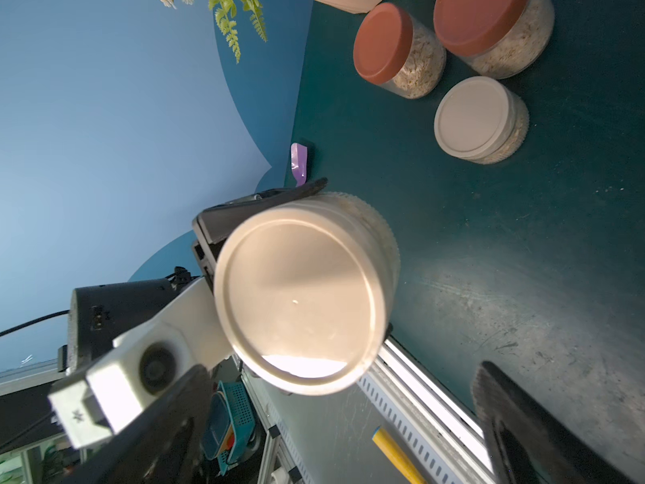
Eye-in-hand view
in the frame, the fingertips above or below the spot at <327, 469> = above
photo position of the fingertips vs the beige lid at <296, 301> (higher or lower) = lower
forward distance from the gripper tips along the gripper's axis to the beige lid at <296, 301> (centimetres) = 3
